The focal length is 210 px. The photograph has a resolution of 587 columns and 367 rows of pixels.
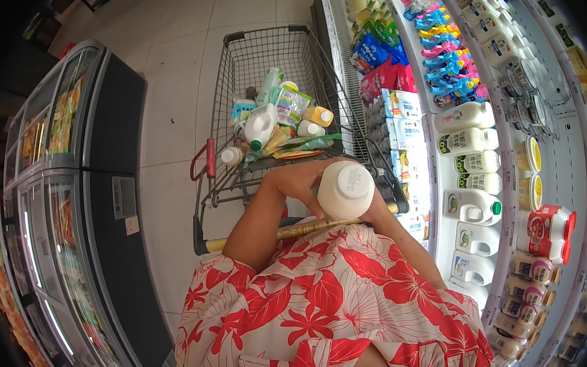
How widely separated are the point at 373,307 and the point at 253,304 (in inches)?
5.56

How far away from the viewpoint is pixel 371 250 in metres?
0.33

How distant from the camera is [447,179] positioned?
63.0 centimetres

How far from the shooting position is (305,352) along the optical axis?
0.448 feet

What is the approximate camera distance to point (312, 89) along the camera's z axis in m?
0.97

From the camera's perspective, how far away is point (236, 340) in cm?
16.5

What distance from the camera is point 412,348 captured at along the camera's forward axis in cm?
12.7

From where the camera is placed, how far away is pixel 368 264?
0.30 m

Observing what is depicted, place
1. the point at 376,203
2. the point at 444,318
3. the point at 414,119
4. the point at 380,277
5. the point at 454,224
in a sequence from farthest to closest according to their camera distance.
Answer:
the point at 414,119, the point at 454,224, the point at 376,203, the point at 380,277, the point at 444,318

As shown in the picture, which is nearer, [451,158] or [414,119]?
[451,158]

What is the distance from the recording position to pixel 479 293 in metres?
0.46

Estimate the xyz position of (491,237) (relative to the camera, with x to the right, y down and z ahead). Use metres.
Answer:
(0.655, 0.162, 0.443)

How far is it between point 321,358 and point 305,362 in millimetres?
15

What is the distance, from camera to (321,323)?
18.0 centimetres

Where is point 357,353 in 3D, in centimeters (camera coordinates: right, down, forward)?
(5.7, 15.2, 13.7)

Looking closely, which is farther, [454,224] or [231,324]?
[454,224]

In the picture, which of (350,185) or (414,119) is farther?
(414,119)

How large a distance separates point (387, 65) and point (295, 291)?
3.180ft

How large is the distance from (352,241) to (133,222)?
153.6cm

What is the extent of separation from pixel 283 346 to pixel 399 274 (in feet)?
0.66

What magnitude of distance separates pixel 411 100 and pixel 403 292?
0.82 m

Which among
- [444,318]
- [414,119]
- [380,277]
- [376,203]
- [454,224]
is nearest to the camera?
[444,318]

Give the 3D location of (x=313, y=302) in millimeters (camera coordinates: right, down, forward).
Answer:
(22, 132, 207)
